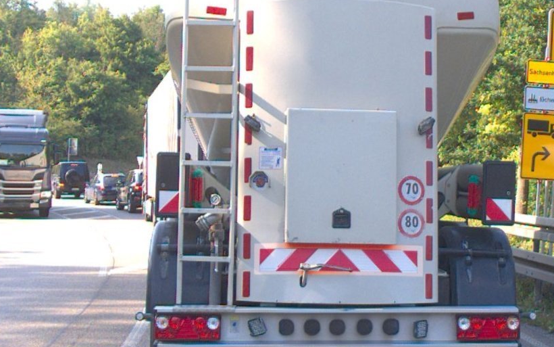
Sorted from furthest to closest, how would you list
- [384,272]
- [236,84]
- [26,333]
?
[26,333]
[236,84]
[384,272]

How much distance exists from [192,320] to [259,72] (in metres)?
1.64

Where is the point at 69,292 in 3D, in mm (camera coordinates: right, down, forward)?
(-2880, 1579, 15372)

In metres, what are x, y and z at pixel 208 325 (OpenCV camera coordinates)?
(-0.44, 0.93, 7.08)

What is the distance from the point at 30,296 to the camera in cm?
1490

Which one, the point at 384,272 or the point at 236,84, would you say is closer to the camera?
the point at 384,272

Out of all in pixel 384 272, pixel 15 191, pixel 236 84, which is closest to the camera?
pixel 384 272

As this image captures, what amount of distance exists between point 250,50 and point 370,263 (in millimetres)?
1601

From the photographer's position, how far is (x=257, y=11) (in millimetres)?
7482

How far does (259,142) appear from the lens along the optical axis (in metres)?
7.39

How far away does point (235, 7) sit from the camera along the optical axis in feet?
24.5

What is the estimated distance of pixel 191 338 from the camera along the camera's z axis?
23.1 feet

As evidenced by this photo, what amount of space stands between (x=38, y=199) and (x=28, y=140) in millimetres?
2076

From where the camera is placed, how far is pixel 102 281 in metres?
16.9

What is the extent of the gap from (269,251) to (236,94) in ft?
3.48

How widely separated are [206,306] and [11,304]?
7.49m

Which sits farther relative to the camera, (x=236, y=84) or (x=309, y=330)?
(x=236, y=84)

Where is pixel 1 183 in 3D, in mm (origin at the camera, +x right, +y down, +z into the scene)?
(-9954, 342, 40174)

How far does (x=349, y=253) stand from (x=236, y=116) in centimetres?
136

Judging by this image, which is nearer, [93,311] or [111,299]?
[93,311]

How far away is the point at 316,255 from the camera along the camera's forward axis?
7.07m

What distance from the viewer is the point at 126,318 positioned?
12441 mm

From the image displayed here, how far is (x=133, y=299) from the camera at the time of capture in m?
14.5
